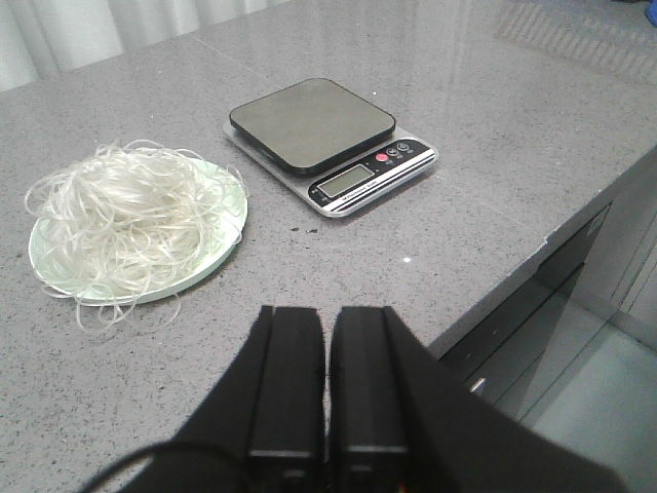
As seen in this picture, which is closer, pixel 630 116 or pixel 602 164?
pixel 602 164

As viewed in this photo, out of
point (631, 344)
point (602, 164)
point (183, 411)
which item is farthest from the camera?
point (631, 344)

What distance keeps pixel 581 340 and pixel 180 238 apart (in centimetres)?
129.8

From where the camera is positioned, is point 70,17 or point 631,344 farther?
point 631,344

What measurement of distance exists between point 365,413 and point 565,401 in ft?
4.620

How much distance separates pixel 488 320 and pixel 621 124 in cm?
29.8

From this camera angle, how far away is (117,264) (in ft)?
1.259

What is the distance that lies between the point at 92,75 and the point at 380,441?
29.44 inches

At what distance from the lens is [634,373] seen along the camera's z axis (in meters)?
1.338

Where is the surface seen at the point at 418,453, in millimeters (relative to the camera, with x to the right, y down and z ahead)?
(13, 33, 73)

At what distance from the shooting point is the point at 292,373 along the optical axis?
9.0cm

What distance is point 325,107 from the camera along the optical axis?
0.545 meters

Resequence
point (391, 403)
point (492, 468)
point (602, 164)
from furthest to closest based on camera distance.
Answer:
point (602, 164) > point (391, 403) > point (492, 468)

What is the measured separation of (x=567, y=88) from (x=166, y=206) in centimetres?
50.7

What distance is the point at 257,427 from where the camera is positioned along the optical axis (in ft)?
0.251

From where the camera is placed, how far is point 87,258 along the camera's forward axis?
37.8 centimetres

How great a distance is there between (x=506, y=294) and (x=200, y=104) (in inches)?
16.88

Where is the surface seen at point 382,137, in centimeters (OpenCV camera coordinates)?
(5.4, -8.8, 51.2)

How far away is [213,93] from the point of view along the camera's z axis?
0.651 meters

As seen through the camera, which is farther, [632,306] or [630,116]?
[632,306]

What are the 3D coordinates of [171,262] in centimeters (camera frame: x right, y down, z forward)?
(-12.3, 3.0, 39.4)

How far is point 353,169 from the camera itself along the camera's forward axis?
0.484 meters

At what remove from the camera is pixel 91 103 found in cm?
64.3
